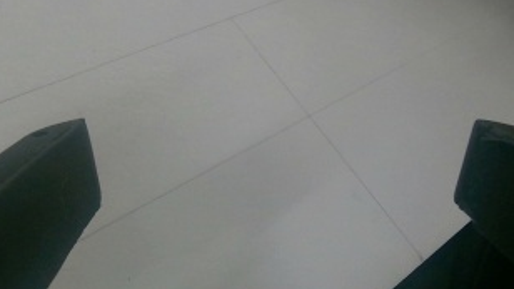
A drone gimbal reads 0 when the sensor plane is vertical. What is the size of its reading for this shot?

60°.

